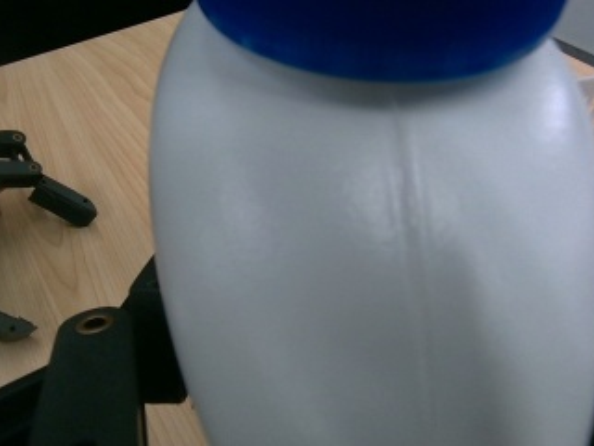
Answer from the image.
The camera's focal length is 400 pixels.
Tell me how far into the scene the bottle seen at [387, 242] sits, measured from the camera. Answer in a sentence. Looking through the camera, the bottle seen at [387, 242] is about 5.7 cm away.
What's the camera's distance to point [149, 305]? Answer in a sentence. Relative to the camera, point [149, 305] sits at a depth of 8.2 cm.
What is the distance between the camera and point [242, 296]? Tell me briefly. The z-distance from the camera to point [242, 296] is 5.8 cm.
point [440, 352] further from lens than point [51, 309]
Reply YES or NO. NO.
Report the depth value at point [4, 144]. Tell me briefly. The scene depth at point [4, 144] is 24.3 cm.
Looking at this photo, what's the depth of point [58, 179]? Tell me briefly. The z-distance from the camera to point [58, 179] is 30.8 cm.
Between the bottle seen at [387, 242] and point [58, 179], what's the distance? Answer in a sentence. Going straight from the bottle seen at [387, 242] to point [58, 179] covers 32.2 cm.
